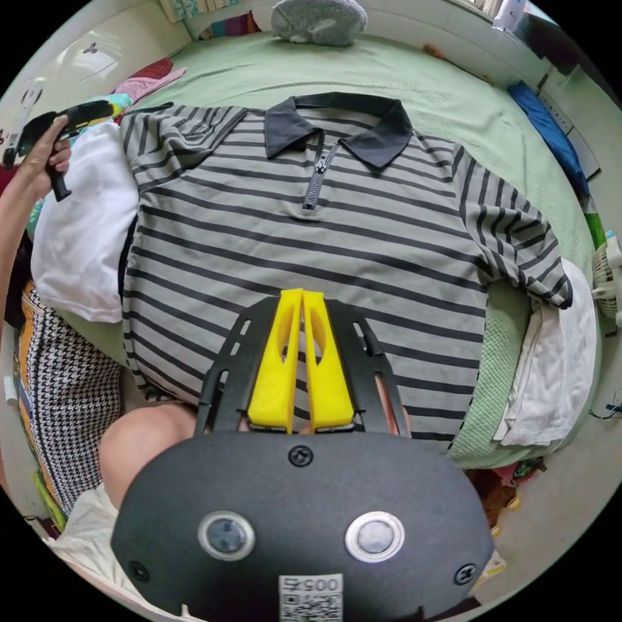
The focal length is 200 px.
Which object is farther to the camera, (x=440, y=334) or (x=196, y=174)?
(x=196, y=174)

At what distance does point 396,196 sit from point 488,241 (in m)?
0.152

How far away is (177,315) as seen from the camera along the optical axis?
24.9cm

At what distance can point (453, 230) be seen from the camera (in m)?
0.226

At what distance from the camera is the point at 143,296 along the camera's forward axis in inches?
10.09

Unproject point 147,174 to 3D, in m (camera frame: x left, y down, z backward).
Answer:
(0.259, -0.211, -0.216)

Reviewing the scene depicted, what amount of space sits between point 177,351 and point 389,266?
0.302m

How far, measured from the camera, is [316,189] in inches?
10.01

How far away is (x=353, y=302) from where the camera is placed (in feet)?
0.774

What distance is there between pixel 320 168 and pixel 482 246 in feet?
0.831

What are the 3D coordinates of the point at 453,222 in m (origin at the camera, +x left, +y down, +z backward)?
(-0.197, -0.119, -0.227)

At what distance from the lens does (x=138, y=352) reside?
258 mm

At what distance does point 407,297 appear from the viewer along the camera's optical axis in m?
0.229

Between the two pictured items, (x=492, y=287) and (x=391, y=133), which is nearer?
(x=492, y=287)

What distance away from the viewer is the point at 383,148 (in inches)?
10.12

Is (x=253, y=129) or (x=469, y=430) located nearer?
(x=469, y=430)

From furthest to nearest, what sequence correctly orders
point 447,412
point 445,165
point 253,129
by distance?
1. point 253,129
2. point 445,165
3. point 447,412

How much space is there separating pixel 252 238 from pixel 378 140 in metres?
0.268

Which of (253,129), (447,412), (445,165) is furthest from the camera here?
(253,129)

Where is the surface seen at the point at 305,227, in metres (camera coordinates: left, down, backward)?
(0.007, -0.109, -0.254)

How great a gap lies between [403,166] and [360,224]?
0.138 m

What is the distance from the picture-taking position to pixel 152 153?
0.211 m

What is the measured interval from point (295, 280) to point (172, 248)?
19.7 centimetres
